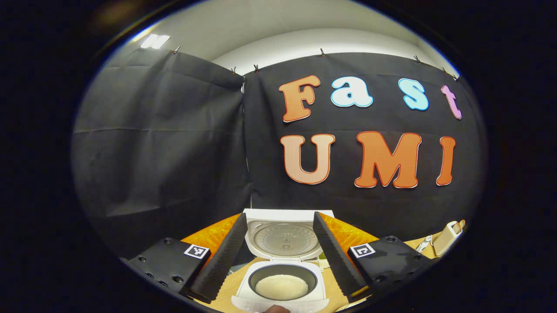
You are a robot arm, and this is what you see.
The offset in depth of the surface at column 205, row 144 relative to the surface at column 368, row 196 is 11 centimetres.
The offset in depth of the surface at column 192, row 219 relative to the surface at column 282, row 261 is 24 centimetres.
The offset in depth of the surface at column 322, row 64 relative to the surface at column 180, row 114 is 14 centimetres.
The surface at column 337, row 214 sits 68 centimetres from the camera.
The actual distance between the surface at column 192, row 219 and the surface at column 180, row 114 is close to 63 centimetres.
